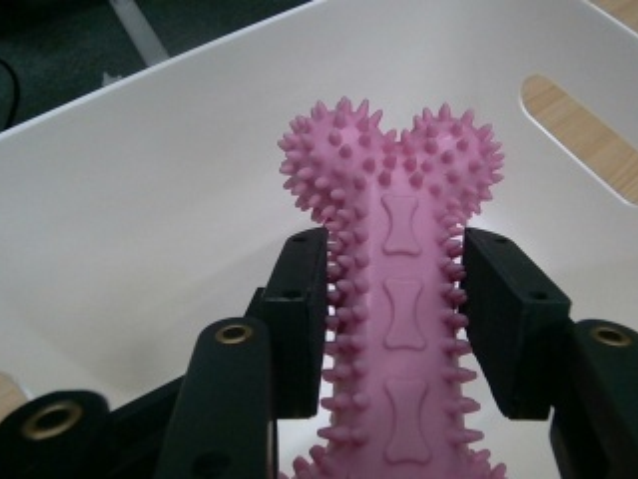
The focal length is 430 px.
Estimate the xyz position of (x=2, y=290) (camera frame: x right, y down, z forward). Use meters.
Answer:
(-0.119, 0.019, 0.173)

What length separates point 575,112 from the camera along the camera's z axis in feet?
1.08

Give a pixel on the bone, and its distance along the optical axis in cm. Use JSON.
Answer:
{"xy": [399, 300], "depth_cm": 8.9}

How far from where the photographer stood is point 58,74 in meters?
1.32

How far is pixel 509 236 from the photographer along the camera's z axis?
264 mm

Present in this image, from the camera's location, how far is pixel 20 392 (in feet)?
0.53

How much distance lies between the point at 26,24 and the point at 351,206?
1.75 meters

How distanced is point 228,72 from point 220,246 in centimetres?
10.6

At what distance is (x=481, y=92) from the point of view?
0.23 meters

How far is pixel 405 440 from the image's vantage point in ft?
0.25

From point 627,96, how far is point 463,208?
0.11 m

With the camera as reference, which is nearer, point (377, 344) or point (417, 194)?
point (377, 344)

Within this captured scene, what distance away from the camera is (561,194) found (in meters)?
0.22

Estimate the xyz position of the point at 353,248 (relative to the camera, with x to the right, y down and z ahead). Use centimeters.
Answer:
(0.8, 0.2, 9.6)

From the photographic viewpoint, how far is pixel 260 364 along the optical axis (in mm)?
63

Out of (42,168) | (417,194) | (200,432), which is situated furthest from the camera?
(42,168)

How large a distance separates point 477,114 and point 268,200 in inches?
5.08

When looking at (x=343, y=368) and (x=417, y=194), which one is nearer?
(x=343, y=368)
